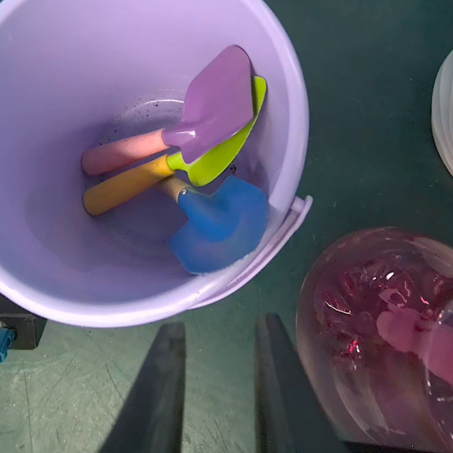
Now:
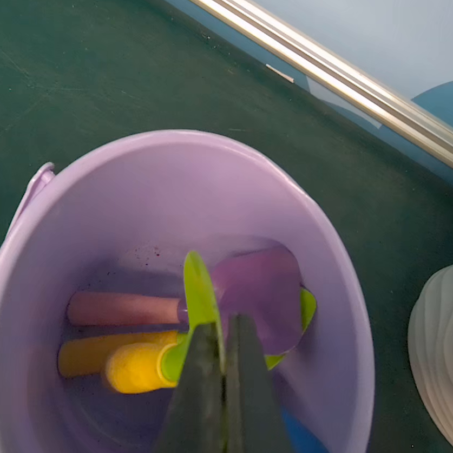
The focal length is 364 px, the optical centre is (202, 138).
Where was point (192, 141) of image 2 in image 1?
out of view
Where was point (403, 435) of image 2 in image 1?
[427, 207]
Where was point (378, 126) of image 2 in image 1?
out of view
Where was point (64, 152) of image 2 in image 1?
hidden
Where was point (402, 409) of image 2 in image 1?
[425, 186]
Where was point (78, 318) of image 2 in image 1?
[91, 168]
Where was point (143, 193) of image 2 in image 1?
[87, 34]
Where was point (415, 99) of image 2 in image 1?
out of view
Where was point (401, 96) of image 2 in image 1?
out of view
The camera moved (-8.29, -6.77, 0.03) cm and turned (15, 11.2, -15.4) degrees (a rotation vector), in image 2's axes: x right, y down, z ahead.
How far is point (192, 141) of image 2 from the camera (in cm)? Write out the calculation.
Match in image 1: out of view, so can't triangulate
Estimated depth ≈ 24.6 cm
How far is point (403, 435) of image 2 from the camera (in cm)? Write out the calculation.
Match in image 1: (427, 207)
Lens distortion: small, but non-square pixels can throw off triangulation
Estimated depth ≈ 35.8 cm
